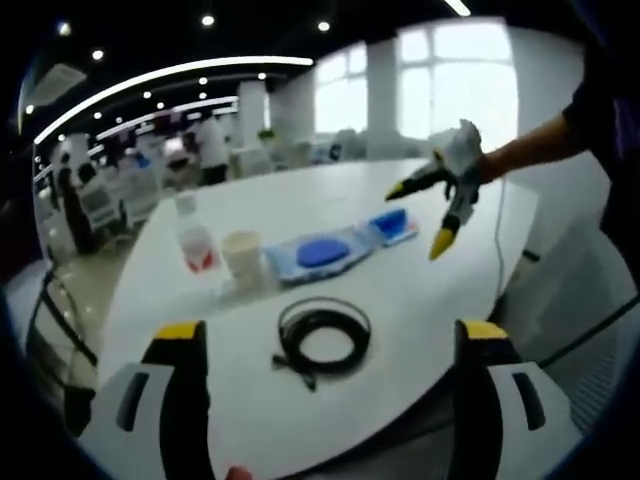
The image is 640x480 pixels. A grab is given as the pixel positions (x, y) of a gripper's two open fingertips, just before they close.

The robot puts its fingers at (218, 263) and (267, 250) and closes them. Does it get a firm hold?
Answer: Yes

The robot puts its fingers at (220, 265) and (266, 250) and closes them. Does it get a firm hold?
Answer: Yes

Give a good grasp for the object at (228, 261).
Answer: [[219, 262], [267, 250]]

